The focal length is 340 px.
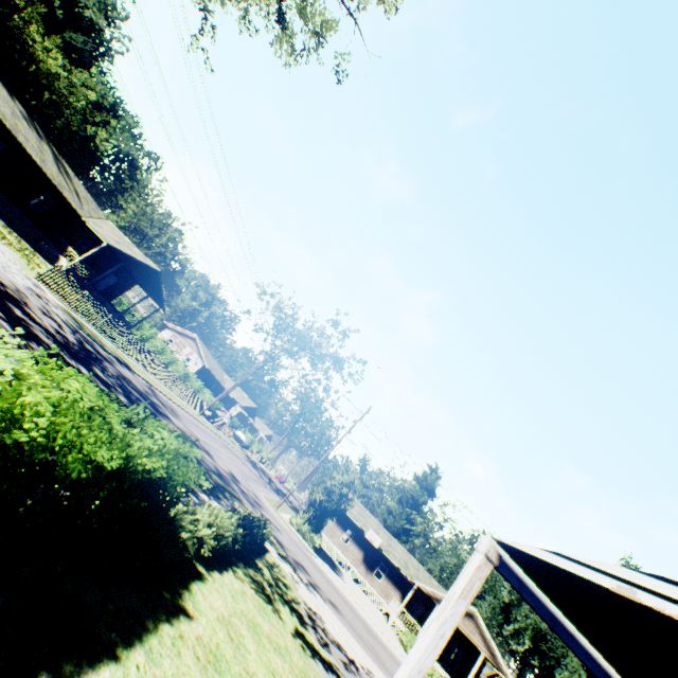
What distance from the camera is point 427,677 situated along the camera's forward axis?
78.2 feet

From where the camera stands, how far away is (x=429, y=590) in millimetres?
32906

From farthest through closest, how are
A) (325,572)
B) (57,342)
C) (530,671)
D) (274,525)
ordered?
(530,671) → (325,572) → (274,525) → (57,342)

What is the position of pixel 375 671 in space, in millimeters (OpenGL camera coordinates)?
(1465, -13310, -13586)

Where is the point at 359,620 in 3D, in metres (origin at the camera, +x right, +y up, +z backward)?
(1.25, -17.05, -20.55)

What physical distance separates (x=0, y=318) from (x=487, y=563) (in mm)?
12801

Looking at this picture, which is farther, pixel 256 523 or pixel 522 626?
pixel 522 626

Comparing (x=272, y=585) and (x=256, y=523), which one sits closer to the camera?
(x=272, y=585)

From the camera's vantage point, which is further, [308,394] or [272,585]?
[308,394]

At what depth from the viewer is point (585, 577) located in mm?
4242

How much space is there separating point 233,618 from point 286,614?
12.7ft

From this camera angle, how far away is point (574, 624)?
5.75 m

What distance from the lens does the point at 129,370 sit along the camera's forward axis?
67.8 feet

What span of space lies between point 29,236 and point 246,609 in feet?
118

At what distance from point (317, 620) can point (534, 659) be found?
60200 mm

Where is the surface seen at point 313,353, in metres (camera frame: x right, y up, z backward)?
(-3.06, -1.68, -39.94)

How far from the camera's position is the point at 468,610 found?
32156 millimetres

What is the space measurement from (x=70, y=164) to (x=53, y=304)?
7231 cm

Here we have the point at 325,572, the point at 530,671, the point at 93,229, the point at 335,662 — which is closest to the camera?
the point at 335,662

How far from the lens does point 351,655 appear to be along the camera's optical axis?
497 inches

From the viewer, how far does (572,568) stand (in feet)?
14.6

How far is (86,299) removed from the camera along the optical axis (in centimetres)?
1984

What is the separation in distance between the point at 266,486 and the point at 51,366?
38.6 metres
